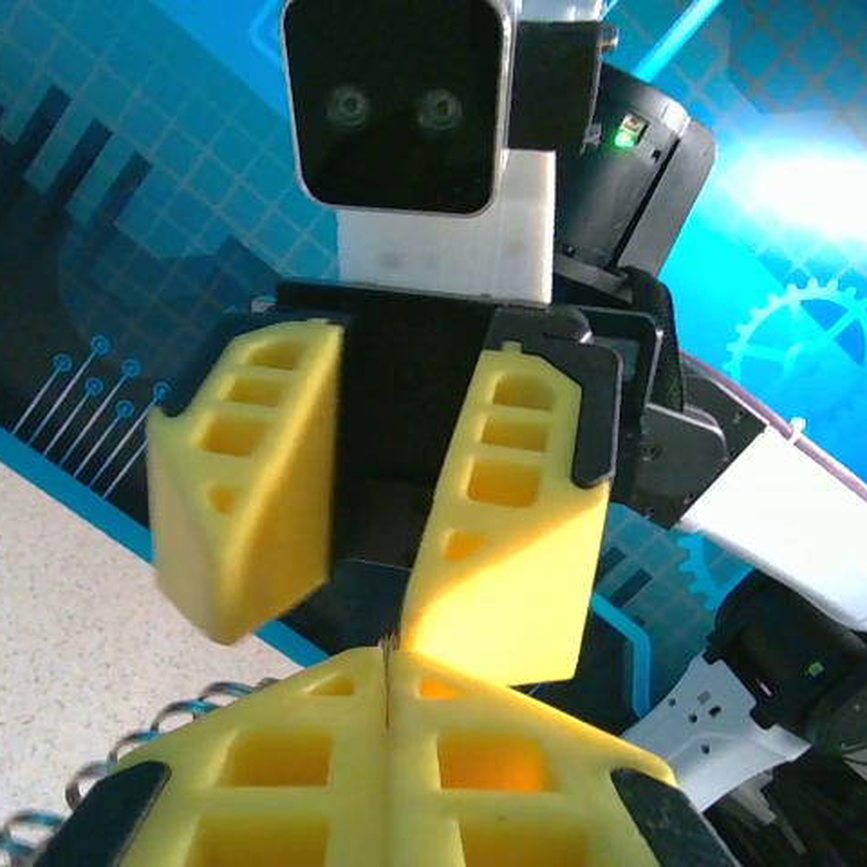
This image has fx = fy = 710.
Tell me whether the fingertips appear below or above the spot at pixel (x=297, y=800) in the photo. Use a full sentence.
In the photo, the fingertips are above the spot at pixel (x=297, y=800).
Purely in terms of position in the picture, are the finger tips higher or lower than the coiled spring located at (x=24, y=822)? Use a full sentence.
In the picture, the finger tips appear higher than the coiled spring located at (x=24, y=822).
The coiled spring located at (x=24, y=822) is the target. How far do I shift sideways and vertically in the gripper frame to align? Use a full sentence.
The in-plane displacement from the gripper axis to the coiled spring located at (x=24, y=822) amounts to 21.1 centimeters to the left and 31.3 centimeters down.
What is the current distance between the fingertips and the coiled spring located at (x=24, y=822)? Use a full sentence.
The coiled spring located at (x=24, y=822) is located 42.1 centimeters from the end effector's fingertips.
